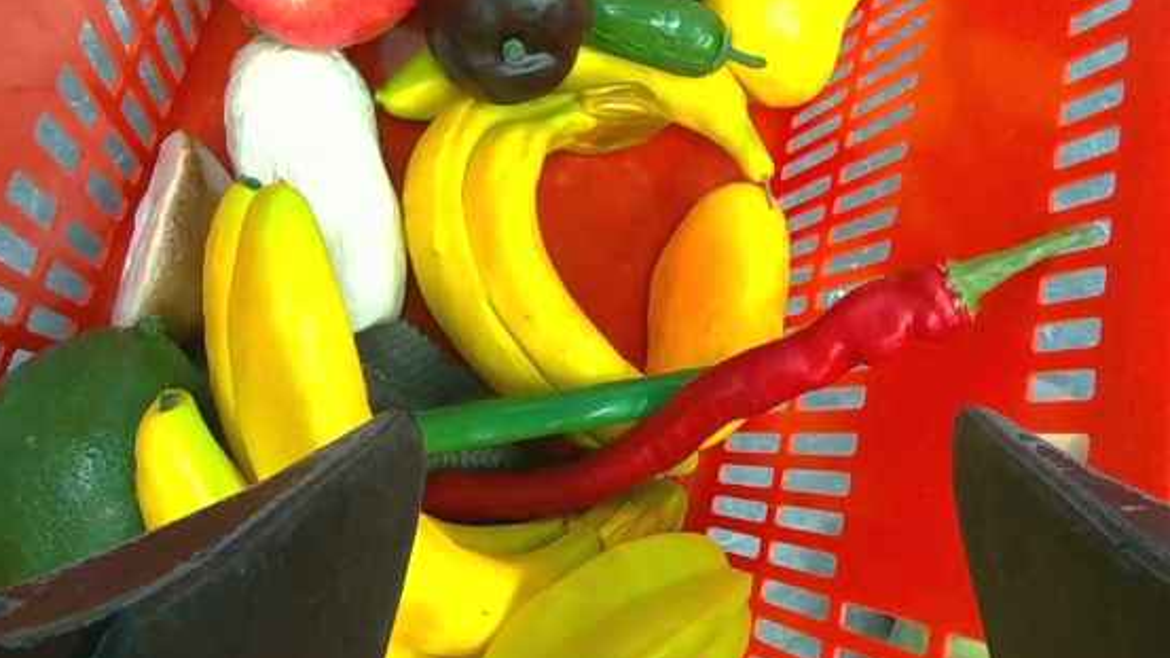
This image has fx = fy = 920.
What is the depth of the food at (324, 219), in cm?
33.2
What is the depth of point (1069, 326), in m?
0.269
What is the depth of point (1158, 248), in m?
0.254
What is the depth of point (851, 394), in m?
0.345
